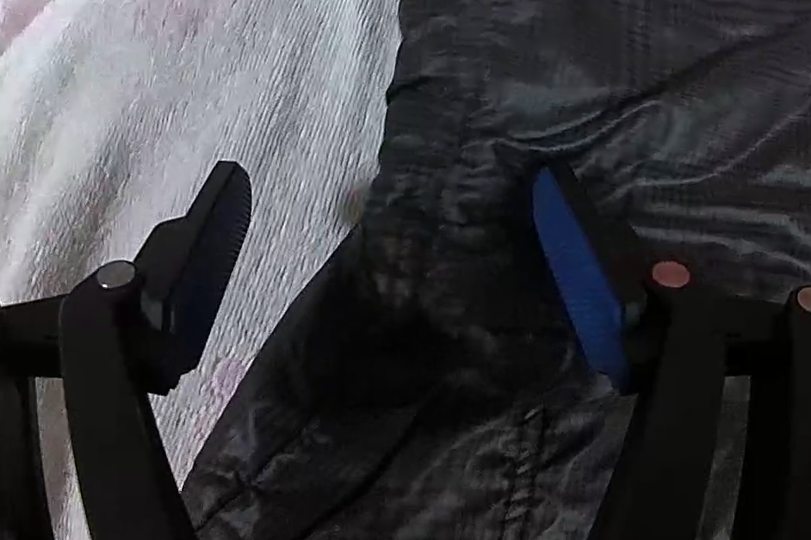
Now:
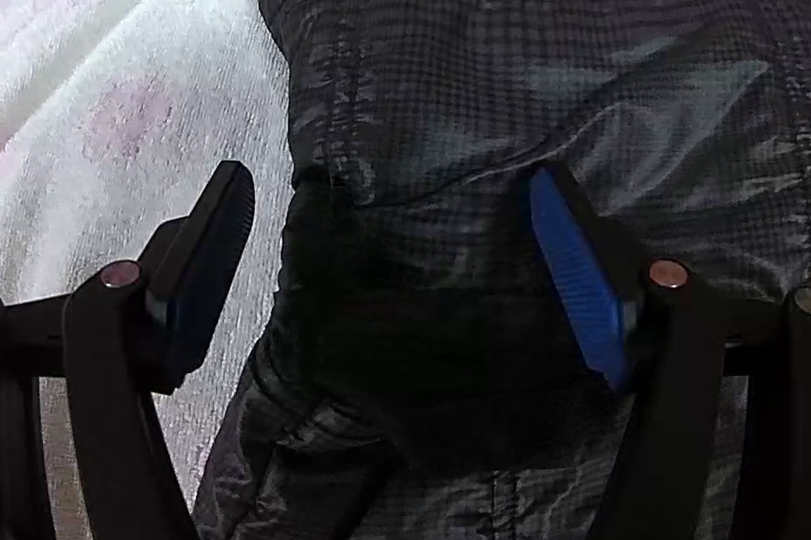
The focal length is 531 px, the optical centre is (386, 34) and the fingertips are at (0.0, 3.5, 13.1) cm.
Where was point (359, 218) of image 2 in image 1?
[475, 144]
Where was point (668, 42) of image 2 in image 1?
[767, 28]
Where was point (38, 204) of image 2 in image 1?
[73, 73]
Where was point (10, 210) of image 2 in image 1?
[42, 76]
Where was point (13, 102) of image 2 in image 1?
out of view
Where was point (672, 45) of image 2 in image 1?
[771, 31]
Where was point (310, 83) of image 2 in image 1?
out of view
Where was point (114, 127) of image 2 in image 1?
[171, 5]
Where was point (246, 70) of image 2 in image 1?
out of view
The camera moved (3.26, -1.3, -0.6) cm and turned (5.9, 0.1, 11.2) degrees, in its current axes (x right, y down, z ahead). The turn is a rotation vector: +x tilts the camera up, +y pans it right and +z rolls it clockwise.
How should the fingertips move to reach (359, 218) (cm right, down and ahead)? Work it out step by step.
Same point in image 1: (475, 144)
Lens distortion: small
Without the rotation = (475, 144) rotated by (-5.9, -0.1, -11.2) degrees = (502, 182)
Shift in x = 502 - 359 = 143 px
Pixels from centre = 502 - 386 = 116 px
Depth = (focal length · move right - pixels from centre · move ahead) / shift = (531 · 3.26 - 116 · (-0.6)) / 143 = (1731.06 - (-69.6)) / 143 = 1800.66 / 143 = 12.6 cm
Right of the camera ≈ -0.7 cm
Down from the camera ≈ 4.6 cm
From the fingertips = (right, down, depth) - fingertips = (-0.7, 4.6, 12.6) - (0.0, 3.5, 13.1) = (-0.7, 1.1, -0.5) cm
Would the fingertips close on that exact spot? yes
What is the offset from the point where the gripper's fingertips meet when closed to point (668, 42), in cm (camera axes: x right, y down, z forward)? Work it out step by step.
Same point in image 1: (767, 28)
Lens distortion: too large to triangulate
Estimated depth ≈ 13.9 cm
Right of the camera ≈ 8.2 cm
Down from the camera ≈ 0.2 cm
From the fingertips = (right, down, depth) - fingertips = (8.2, 0.2, 13.9) - (0.0, 3.5, 13.1) = (8.2, -3.3, 0.8) cm
Would the fingertips close on that exact spot? no
